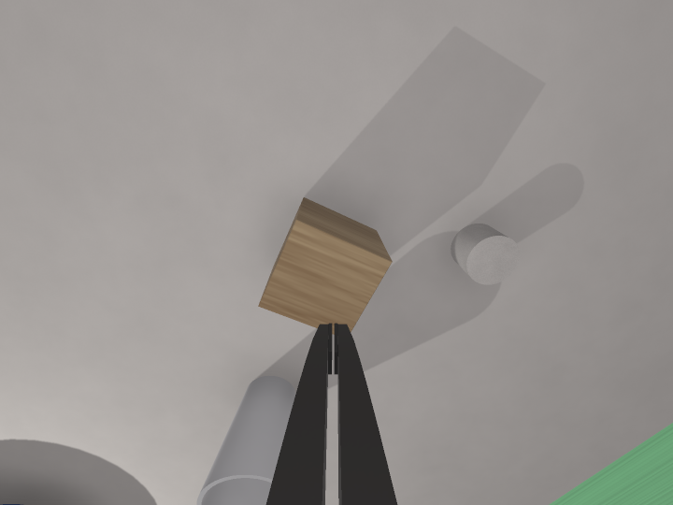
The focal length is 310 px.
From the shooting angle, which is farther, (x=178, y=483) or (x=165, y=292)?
(x=178, y=483)

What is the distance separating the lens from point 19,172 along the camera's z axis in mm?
204

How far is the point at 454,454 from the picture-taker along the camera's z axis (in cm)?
32.5

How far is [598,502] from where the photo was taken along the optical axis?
437 mm

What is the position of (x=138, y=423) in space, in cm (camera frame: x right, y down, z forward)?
(-18.9, 16.3, 29.3)

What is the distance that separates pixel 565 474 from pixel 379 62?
46.0 centimetres

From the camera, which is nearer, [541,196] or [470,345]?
[541,196]

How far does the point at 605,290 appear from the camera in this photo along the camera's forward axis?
0.834 feet

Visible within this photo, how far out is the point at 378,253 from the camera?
0.174 meters

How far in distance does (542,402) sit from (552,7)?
0.324 meters

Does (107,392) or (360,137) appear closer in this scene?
(360,137)

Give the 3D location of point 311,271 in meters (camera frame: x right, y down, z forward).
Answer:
(-0.014, 0.011, 0.174)

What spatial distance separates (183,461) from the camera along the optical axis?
0.315 meters

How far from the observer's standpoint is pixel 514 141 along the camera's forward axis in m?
0.207

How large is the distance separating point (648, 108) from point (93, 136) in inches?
14.36

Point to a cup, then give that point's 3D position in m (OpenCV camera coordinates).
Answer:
(250,446), at (-0.058, 0.131, 0.207)

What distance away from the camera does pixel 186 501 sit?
0.339 m

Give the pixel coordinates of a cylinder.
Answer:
(485, 253)

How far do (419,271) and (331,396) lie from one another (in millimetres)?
147

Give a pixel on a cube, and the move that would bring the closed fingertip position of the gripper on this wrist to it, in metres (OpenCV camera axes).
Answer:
[325,268], offset (-0.005, -0.026, 0.042)
